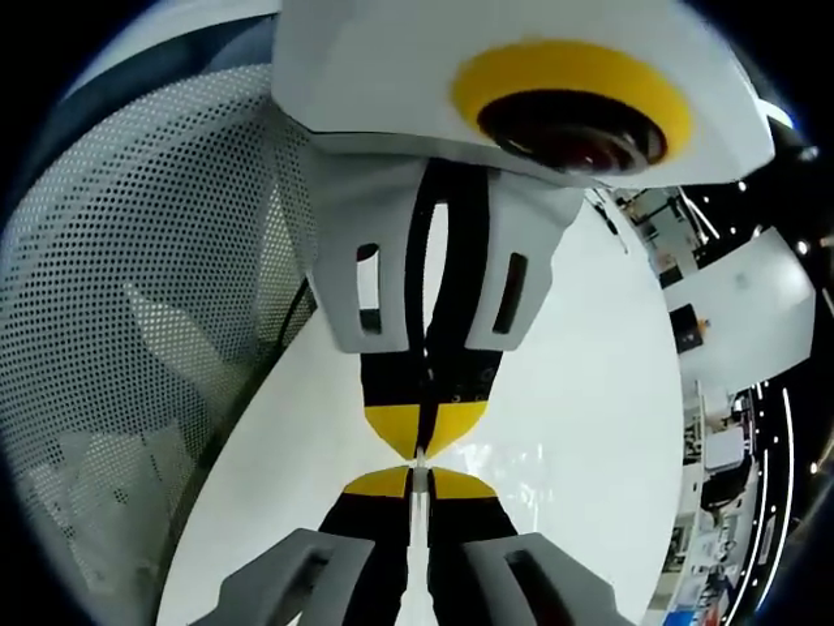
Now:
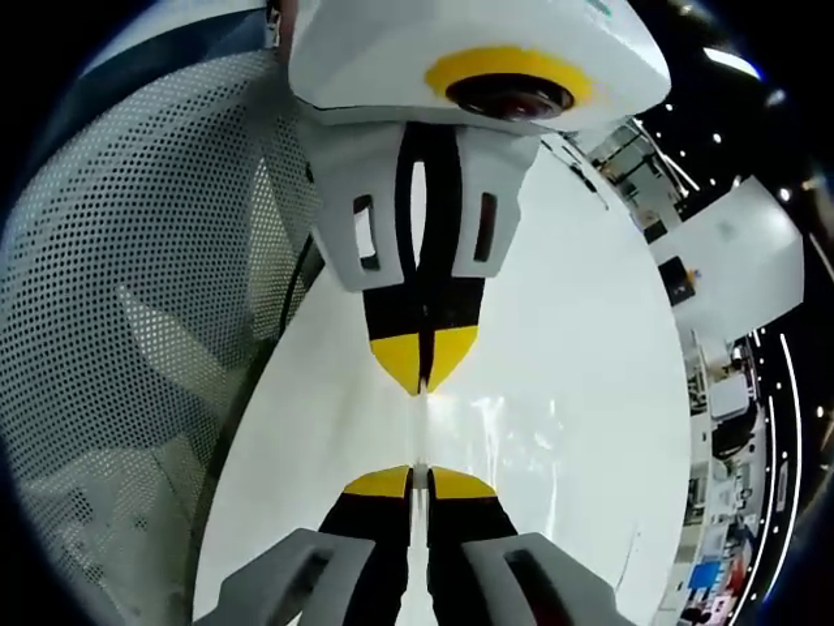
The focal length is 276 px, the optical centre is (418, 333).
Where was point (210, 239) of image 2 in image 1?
[217, 255]
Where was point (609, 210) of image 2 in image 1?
[628, 254]
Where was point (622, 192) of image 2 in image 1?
[642, 233]
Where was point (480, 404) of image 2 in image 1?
[468, 449]
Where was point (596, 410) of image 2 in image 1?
[586, 461]
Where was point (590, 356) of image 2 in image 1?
[589, 407]
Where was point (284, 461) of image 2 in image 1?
[267, 480]
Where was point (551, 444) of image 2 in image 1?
[535, 492]
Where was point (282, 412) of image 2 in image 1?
[270, 434]
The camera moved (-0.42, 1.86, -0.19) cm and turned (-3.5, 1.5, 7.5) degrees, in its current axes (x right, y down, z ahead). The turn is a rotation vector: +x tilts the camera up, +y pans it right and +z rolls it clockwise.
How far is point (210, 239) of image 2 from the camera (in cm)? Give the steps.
In image 1: (217, 255)
Lens distortion: too large to triangulate
Estimated depth ~ 12.3 cm
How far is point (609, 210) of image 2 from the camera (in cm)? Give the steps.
In image 1: (628, 254)
Lens distortion: too large to triangulate
Estimated depth ~ 77.8 cm
